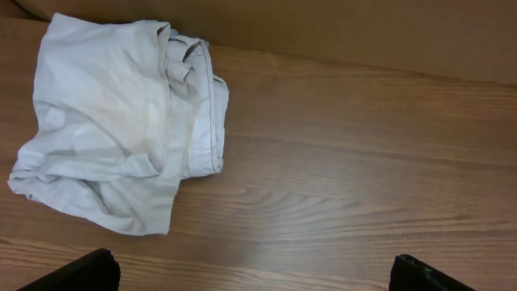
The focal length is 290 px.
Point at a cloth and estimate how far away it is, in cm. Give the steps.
Position in the image: (132, 95)
Edges: (102, 226), (151, 21)
Apparent span = √((151 - 102)² + (226 - 21)²) = 211 px
Physical span ≈ 28.5 cm
Depth = focal length · physical span / apparent span = 290 · 28.5 / 211 = 39.2 cm
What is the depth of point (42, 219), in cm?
44.4
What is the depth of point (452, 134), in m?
0.52
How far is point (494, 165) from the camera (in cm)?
50.8
